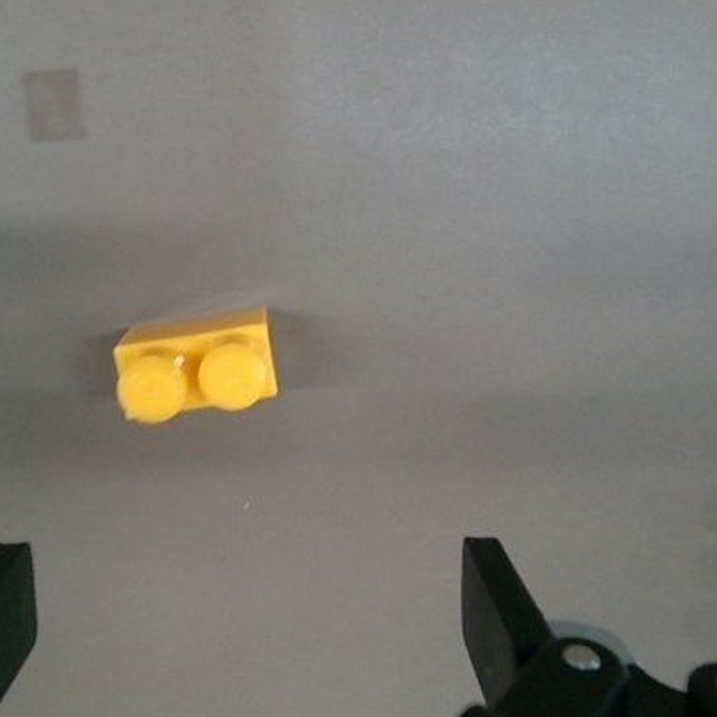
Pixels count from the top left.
(1) What is the full left/right, up/down, forward/back move of the jaws toward the yellow block, in inches?
Solution: left by 0.9 in, up by 0.8 in and forward by 4.7 in
